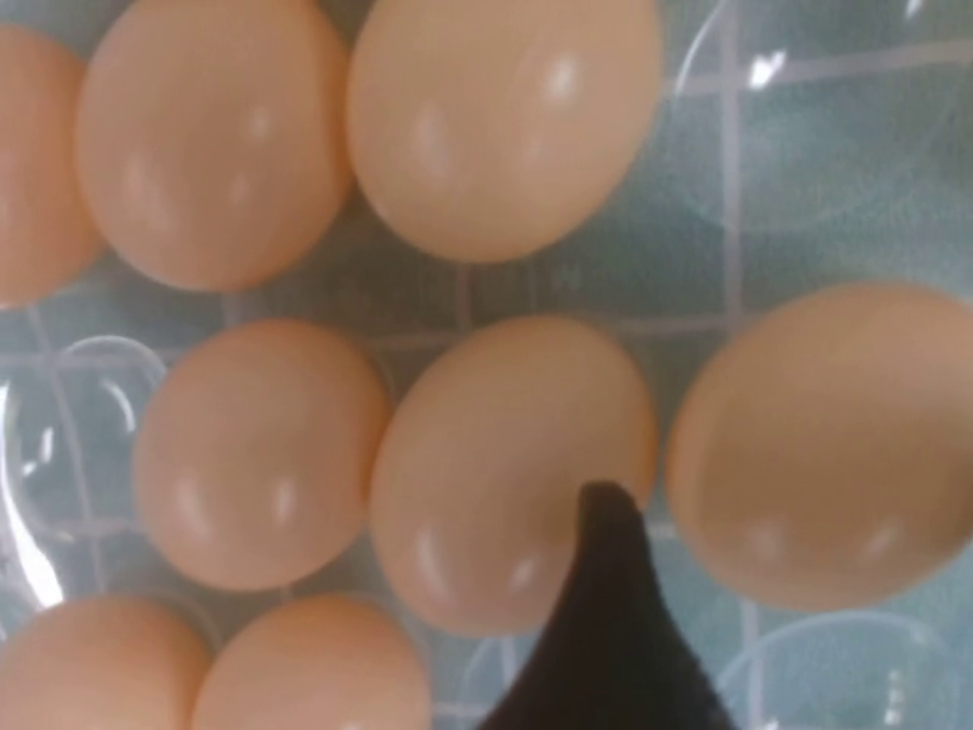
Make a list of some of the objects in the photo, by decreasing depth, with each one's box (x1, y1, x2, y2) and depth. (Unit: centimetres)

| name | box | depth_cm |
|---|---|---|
| brown egg | [0, 596, 210, 730] | 17.5 |
| brown egg | [192, 596, 432, 730] | 16.2 |
| brown egg | [0, 24, 103, 307] | 16.0 |
| brown egg | [134, 321, 391, 590] | 14.9 |
| clear plastic egg tray | [0, 0, 973, 730] | 14.8 |
| brown egg | [78, 0, 351, 290] | 14.1 |
| brown egg | [371, 316, 657, 636] | 13.6 |
| brown egg | [348, 0, 663, 262] | 12.7 |
| brown egg | [667, 283, 973, 610] | 12.2 |

